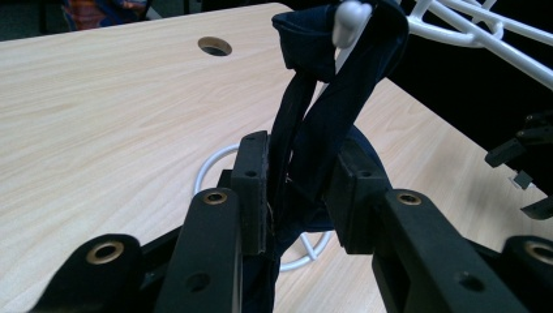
Check whether the camera can see a dark navy fabric strap.
Answer:
Yes
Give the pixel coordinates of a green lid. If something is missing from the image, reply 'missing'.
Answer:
missing
